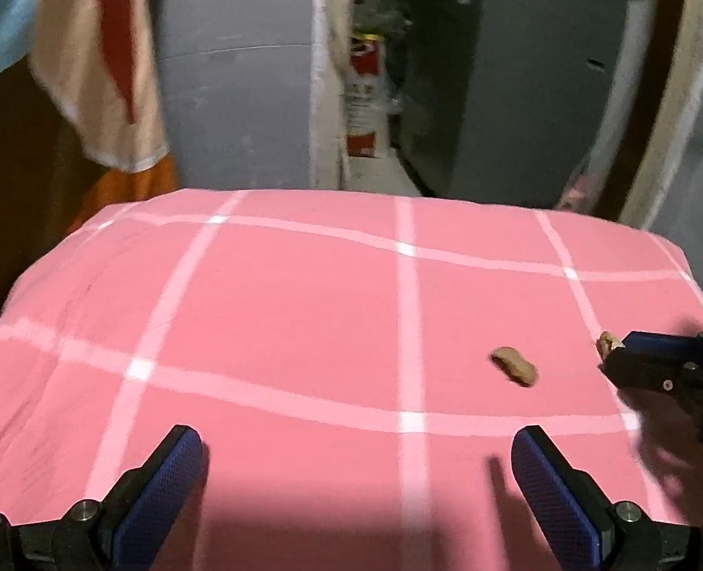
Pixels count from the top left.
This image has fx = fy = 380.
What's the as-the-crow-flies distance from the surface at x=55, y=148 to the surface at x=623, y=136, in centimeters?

That's roughly 101.2 centimeters.

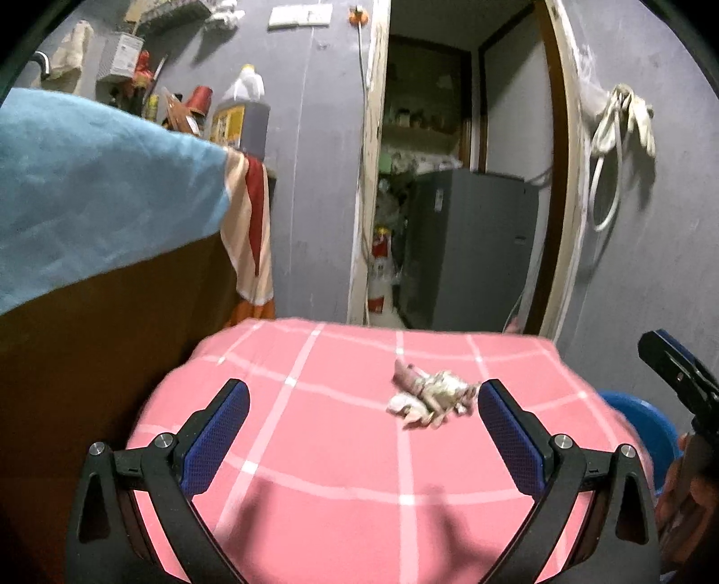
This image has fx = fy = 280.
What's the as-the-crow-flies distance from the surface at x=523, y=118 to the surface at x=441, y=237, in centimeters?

That's roughly 91.6 centimeters.

